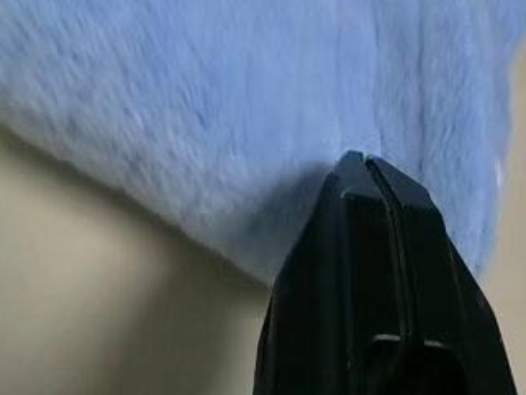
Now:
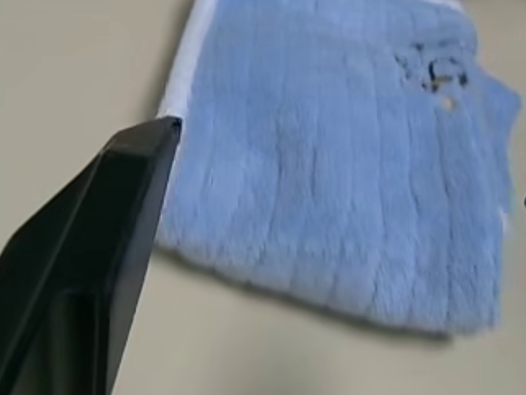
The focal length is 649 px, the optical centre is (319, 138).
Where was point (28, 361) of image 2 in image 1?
on the gripper
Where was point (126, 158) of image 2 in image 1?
on the gripper
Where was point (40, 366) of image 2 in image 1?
on the gripper
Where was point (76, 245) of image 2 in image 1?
on the gripper
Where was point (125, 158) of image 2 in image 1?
on the gripper
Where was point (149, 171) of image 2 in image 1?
on the gripper
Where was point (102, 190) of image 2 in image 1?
on the gripper
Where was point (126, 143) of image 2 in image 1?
on the gripper
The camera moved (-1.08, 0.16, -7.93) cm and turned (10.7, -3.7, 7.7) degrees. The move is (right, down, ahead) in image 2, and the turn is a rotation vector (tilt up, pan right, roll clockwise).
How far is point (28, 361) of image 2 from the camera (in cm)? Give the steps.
Match in image 1: it moves with the camera, so can't triangulate
Estimated depth ≈ 7.1 cm
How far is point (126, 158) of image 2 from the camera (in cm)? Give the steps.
Match in image 1: it moves with the camera, so can't triangulate
Estimated depth ≈ 10.5 cm
